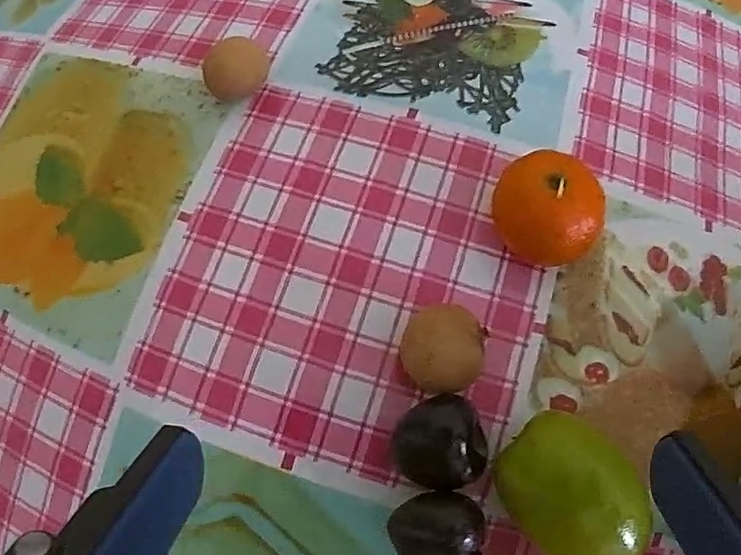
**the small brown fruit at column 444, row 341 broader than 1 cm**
Yep.

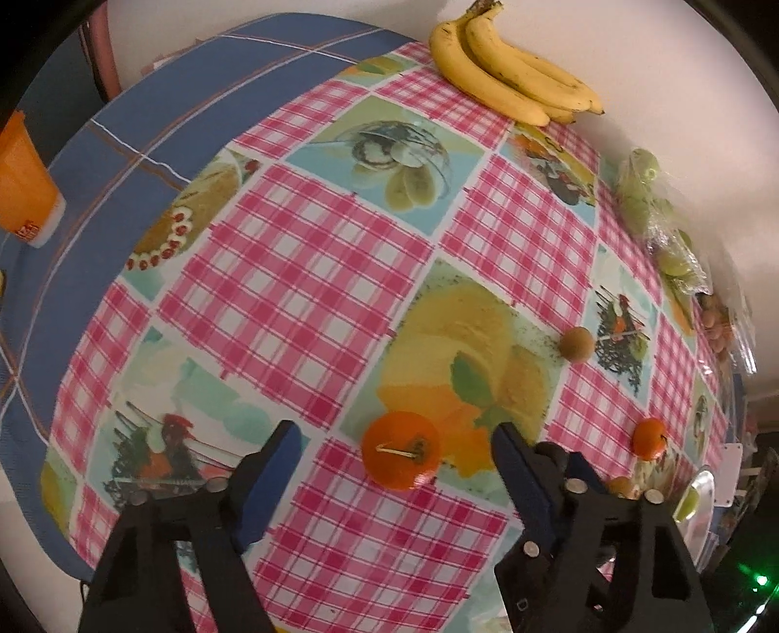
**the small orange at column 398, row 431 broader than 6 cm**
Nope.

